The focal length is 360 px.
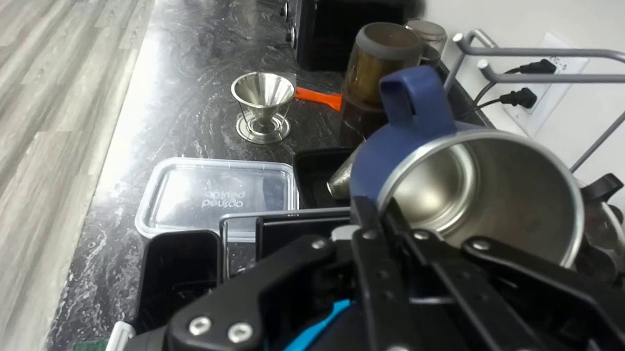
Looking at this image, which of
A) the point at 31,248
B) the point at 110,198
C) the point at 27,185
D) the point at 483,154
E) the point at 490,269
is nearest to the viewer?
the point at 490,269

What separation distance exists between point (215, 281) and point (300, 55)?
59.3cm

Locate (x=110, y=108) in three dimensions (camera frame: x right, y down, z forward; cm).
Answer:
(-114.9, -38.8, 203.6)

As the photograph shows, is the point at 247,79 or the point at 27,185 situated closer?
the point at 247,79

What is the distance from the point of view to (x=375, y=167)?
171 mm

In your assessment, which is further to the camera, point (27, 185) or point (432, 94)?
point (27, 185)

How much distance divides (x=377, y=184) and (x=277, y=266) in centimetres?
7.0

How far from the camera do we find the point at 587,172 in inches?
16.11

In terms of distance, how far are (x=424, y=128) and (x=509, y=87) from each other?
43.9 cm

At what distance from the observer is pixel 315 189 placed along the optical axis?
0.531 m

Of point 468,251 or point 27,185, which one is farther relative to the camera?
point 27,185

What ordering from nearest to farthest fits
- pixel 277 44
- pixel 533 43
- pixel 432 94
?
pixel 432 94 < pixel 533 43 < pixel 277 44

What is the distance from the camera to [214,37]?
0.880 m

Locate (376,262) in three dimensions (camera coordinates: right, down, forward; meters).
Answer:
(0.018, 0.025, 0.103)

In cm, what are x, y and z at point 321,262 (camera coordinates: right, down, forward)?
(0.3, 2.7, 11.4)

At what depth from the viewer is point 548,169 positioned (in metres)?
0.160

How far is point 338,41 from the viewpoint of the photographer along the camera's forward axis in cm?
77.6

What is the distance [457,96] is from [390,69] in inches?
7.60

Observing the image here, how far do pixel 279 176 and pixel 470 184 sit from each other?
384 millimetres

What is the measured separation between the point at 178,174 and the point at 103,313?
0.217 m

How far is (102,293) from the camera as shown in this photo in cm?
42.5

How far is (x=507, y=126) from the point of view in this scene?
0.530 m

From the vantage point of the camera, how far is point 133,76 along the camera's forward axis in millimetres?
735
